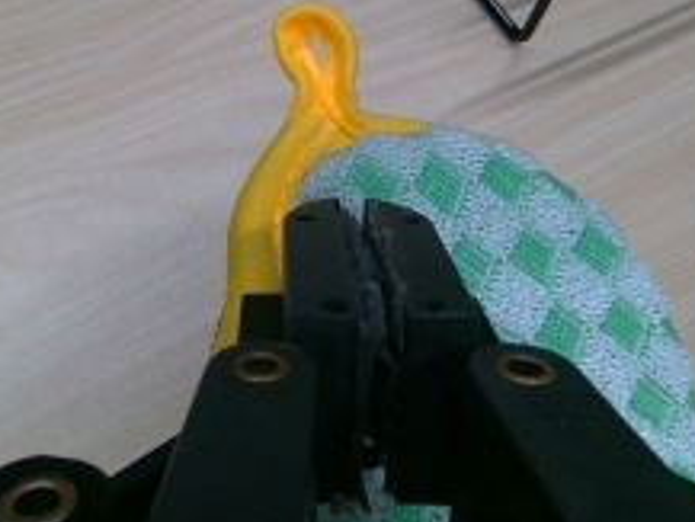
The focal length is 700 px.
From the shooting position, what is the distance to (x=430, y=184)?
5.44 inches

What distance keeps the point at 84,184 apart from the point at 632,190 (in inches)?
6.94

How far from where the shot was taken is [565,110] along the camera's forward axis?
244mm

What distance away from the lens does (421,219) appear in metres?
0.115

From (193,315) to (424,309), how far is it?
12.6 centimetres

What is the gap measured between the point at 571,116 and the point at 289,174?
0.137m

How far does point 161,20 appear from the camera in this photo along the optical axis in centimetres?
23.5

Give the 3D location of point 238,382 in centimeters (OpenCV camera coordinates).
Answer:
(-1.1, 1.2, 7.0)

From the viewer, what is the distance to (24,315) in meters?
0.191

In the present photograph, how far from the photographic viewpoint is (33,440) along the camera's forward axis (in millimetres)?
179

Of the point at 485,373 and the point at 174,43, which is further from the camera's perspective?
the point at 174,43

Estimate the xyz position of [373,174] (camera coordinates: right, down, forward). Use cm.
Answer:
(0.5, -1.7, 13.7)

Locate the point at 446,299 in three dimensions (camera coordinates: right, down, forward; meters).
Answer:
(0.012, 0.005, 0.085)

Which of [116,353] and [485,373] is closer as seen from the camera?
[485,373]

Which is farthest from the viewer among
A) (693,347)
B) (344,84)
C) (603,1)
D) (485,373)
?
(603,1)

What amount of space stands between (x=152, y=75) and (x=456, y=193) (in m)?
0.132

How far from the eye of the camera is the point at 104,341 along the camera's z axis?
192mm

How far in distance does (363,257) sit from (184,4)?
0.173m

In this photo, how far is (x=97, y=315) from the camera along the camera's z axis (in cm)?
19.4

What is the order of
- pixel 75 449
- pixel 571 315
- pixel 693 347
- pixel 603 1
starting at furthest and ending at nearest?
pixel 603 1 > pixel 693 347 > pixel 75 449 > pixel 571 315

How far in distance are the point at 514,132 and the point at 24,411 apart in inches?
6.85

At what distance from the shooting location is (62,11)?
0.231 metres

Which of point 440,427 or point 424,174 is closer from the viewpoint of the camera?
point 440,427
